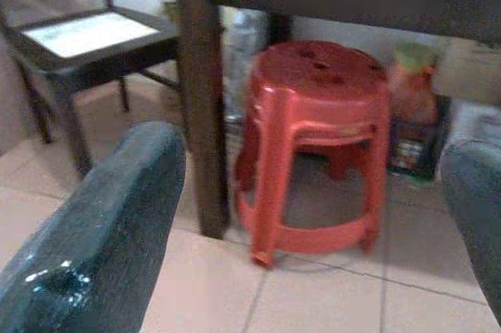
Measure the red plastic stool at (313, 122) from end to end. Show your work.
Physical size ≈ 47.5 cm
Edges: (304, 252), (320, 42)
Size in the image = √((320 − 304)² + (252 − 42)²) = 211 px
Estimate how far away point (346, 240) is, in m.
0.899
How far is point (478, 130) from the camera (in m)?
1.050
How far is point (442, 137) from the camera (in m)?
1.182
